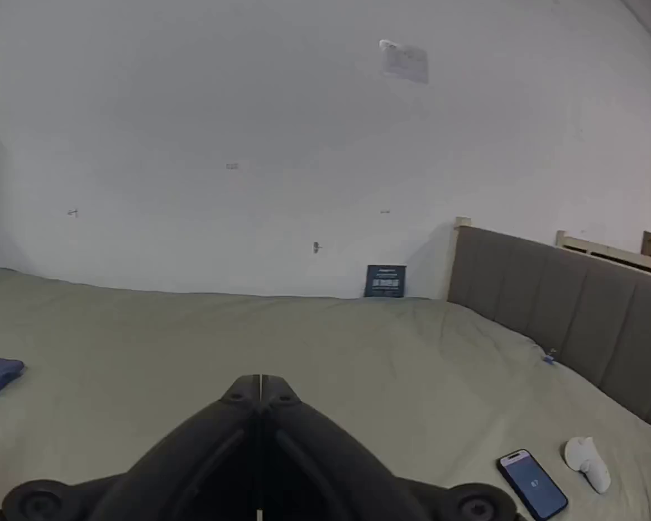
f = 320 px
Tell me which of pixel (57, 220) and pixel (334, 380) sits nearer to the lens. pixel (334, 380)
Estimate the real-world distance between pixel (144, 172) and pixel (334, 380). 95.8 centimeters
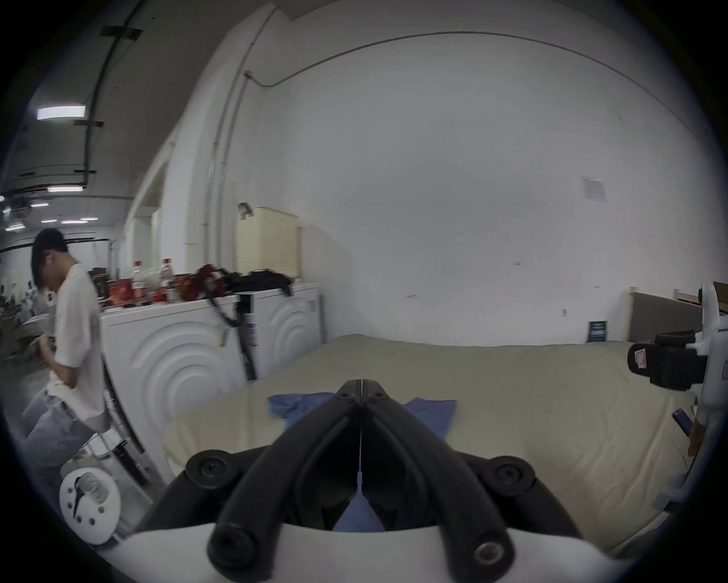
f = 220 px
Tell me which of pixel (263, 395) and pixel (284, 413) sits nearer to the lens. pixel (284, 413)
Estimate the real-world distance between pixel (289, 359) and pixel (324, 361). 26.8 centimeters
